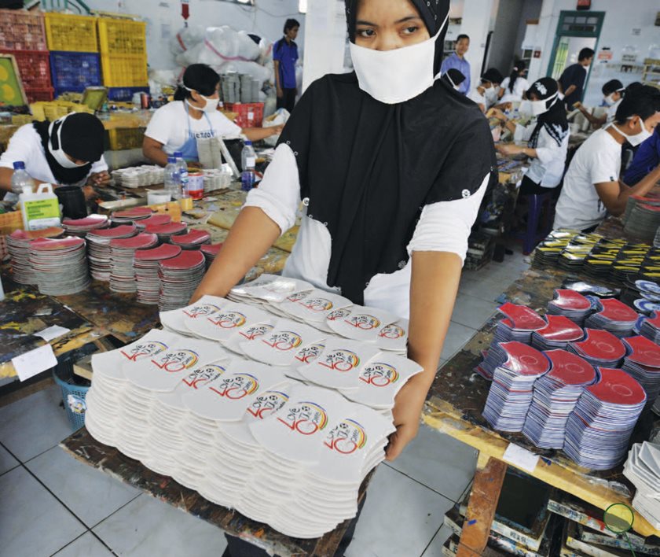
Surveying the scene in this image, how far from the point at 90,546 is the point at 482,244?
3998 millimetres

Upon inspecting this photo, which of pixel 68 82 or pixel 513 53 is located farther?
pixel 513 53

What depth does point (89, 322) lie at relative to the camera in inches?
70.4

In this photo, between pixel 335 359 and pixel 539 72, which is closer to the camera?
pixel 335 359

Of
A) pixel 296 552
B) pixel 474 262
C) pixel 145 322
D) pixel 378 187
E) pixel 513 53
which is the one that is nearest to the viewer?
pixel 296 552

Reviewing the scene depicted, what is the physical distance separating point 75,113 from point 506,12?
1392 cm

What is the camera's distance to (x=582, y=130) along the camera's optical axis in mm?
7879

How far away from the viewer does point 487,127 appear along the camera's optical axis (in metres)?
1.23

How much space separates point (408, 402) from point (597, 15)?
13.5m

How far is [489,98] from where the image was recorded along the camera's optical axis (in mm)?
9359

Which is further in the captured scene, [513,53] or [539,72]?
[513,53]

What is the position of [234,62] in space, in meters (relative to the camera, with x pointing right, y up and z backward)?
(-1.58, 3.58, -8.05)

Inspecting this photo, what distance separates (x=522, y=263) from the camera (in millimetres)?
5281

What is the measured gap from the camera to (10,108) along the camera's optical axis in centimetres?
485

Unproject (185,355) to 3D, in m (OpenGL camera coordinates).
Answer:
(-0.31, -0.17, -1.04)

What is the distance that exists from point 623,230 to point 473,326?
4.08 ft

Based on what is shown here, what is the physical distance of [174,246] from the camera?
2.01 meters

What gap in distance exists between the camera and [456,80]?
241 inches

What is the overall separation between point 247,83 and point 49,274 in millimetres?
4997

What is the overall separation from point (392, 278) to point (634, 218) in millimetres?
2527

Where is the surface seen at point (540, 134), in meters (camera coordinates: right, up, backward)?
(2.19, 1.50, -5.04)

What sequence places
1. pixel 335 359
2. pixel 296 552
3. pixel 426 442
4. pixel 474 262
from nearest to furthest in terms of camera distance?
pixel 296 552 < pixel 335 359 < pixel 426 442 < pixel 474 262

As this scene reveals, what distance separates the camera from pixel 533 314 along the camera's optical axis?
1713 mm
